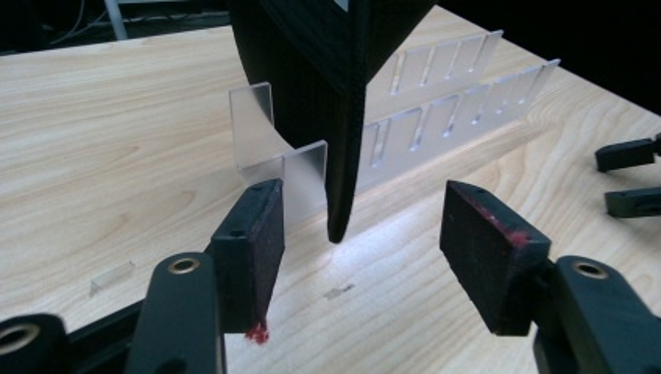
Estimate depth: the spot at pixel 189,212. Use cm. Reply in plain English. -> It's 21.9 centimetres away.
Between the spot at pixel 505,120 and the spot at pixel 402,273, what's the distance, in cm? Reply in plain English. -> Around 22.0 centimetres.
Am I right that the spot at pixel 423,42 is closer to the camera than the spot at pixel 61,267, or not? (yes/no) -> No
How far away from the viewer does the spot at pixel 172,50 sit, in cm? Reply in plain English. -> The depth is 35.5 centimetres.
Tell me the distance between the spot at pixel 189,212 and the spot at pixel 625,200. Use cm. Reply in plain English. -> ~32.4 centimetres
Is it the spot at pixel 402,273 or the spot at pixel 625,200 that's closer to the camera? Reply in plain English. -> That would be the spot at pixel 402,273.
